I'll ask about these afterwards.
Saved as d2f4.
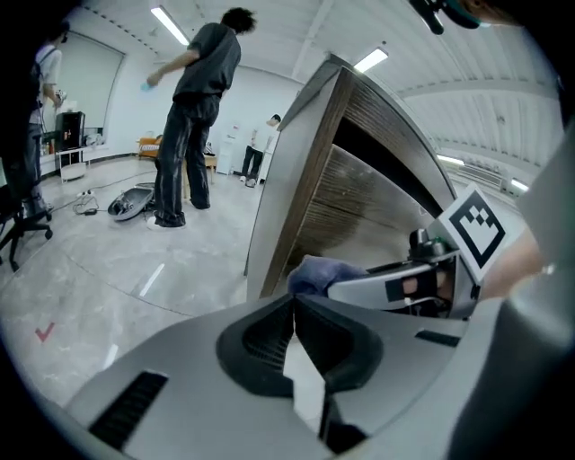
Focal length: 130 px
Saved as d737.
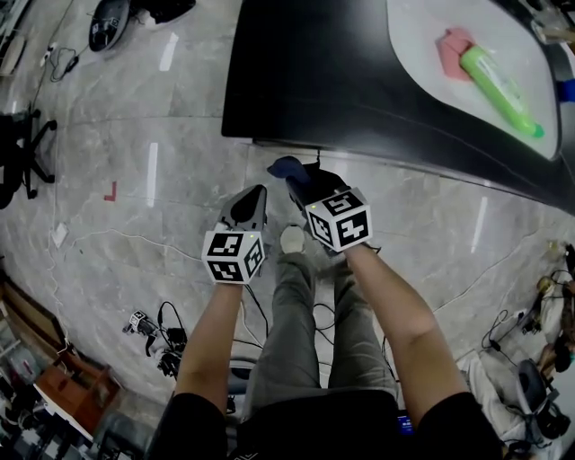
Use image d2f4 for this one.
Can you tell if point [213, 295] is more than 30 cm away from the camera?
yes

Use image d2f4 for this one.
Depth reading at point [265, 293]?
That's 20.5 cm.

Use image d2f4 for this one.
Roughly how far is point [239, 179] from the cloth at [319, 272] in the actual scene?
Straight line: 327.3 cm.

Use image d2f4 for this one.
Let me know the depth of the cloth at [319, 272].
Somewhere near 13.5 cm.

